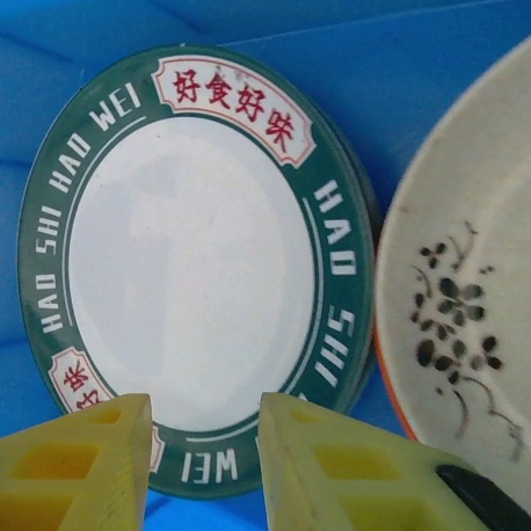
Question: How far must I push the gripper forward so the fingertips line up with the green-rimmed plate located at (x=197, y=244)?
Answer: Approx. 106 mm.

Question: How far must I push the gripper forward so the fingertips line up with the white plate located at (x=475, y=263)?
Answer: Approx. 43 mm.

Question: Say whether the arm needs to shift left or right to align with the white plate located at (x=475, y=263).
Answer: Right.

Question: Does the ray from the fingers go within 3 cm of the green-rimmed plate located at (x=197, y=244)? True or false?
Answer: True.

